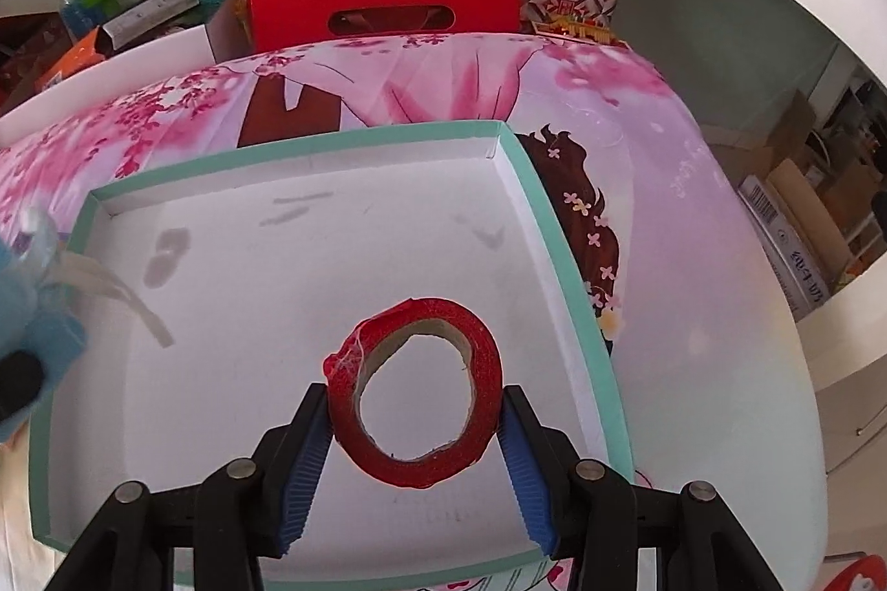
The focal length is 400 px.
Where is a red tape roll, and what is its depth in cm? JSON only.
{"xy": [379, 335], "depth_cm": 11.7}
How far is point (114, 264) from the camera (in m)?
0.210
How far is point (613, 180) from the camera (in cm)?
24.3
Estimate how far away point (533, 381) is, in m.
0.180
